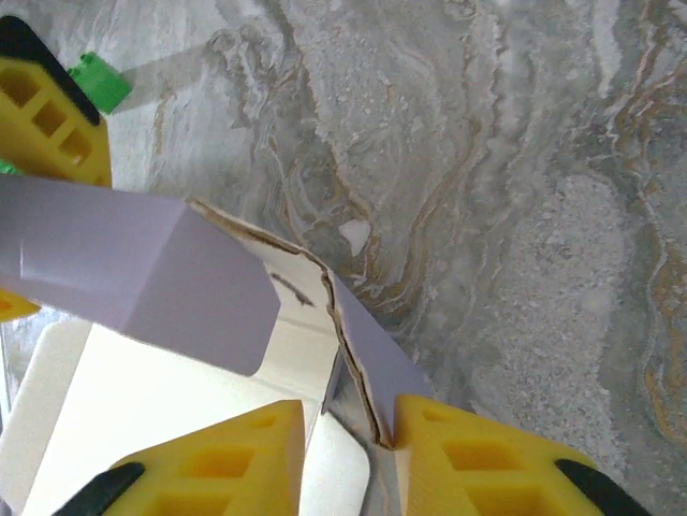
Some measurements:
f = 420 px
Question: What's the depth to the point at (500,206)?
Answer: ~22.1 cm

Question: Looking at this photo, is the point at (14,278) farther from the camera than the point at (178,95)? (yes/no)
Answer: No

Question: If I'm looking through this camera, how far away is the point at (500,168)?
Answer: ~22.6 cm

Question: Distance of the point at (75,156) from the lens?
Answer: ~15.2 cm

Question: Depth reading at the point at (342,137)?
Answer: ~26.9 cm

